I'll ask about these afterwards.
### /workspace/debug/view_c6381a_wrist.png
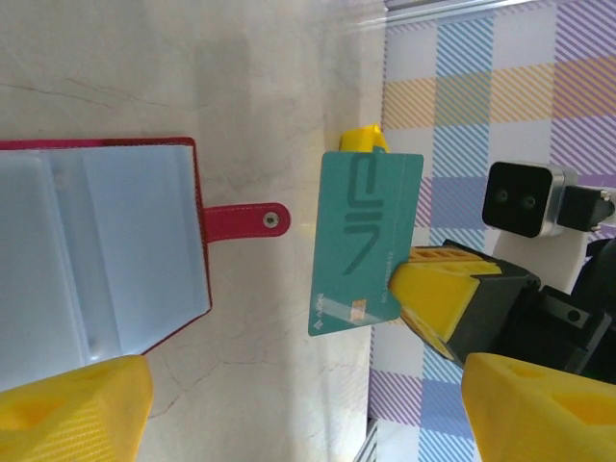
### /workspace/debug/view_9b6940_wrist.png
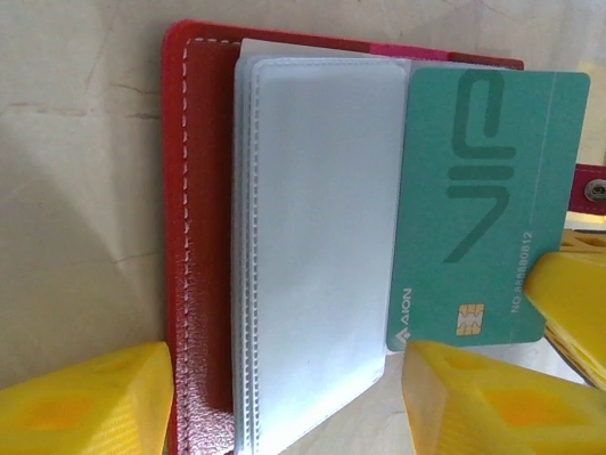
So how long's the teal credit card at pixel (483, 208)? 8.5 centimetres
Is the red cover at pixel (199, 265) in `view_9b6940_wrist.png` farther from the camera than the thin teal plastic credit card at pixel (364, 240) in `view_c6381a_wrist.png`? no
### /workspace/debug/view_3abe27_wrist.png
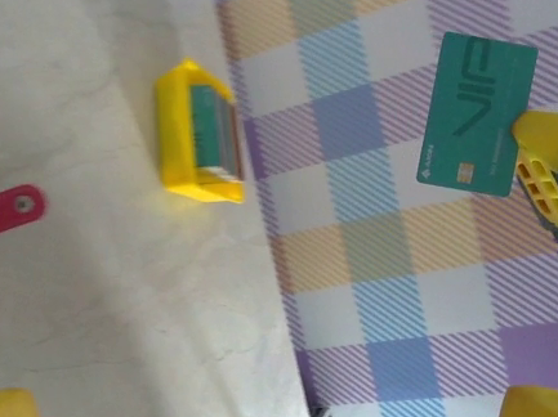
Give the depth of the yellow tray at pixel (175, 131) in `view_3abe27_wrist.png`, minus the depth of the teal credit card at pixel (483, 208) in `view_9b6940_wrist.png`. 33.4 centimetres
